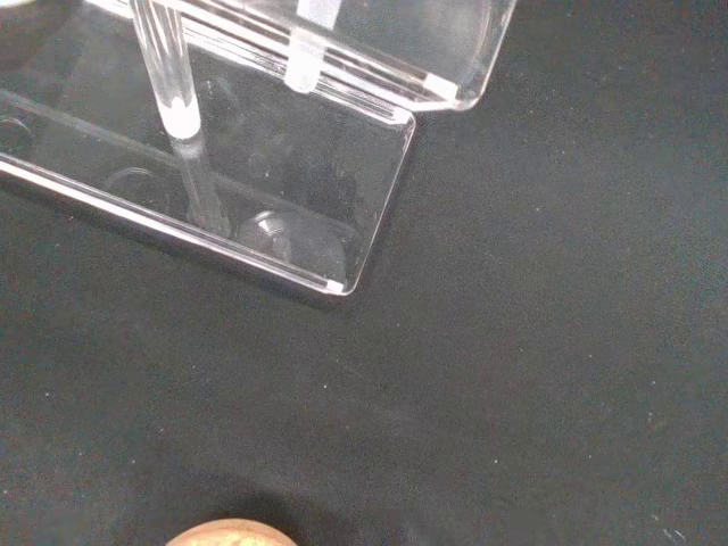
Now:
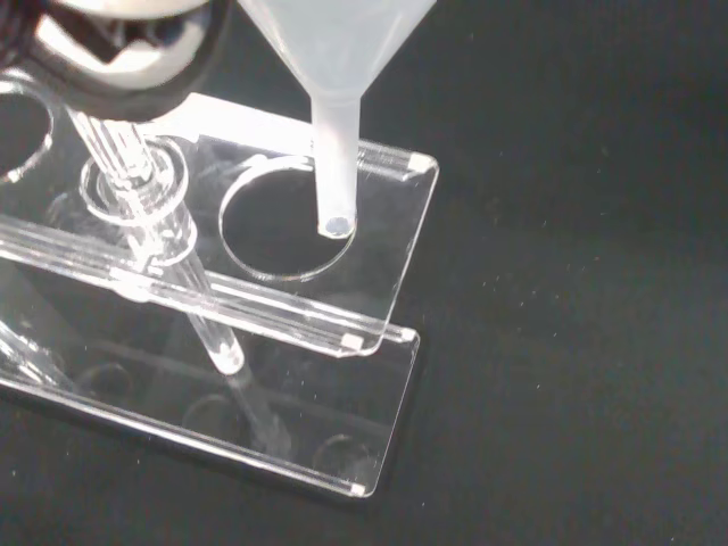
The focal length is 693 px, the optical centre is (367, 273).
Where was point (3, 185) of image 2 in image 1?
out of view
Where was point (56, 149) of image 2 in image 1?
out of view
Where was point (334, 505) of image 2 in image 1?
[304, 301]
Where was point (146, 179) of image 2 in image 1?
out of view
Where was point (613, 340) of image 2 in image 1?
[629, 150]
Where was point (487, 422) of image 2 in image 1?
[482, 227]
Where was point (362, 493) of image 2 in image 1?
[339, 291]
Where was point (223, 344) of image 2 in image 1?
[178, 98]
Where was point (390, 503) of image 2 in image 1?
[368, 306]
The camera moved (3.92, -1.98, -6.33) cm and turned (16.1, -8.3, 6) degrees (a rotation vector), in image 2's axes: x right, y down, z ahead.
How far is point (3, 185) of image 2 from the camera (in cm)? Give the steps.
In image 1: out of view, so can't triangulate
Depth by eye ~ 24.0 cm
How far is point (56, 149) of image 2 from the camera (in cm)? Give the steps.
In image 1: out of view, so can't triangulate
Depth by eye ~ 24.6 cm
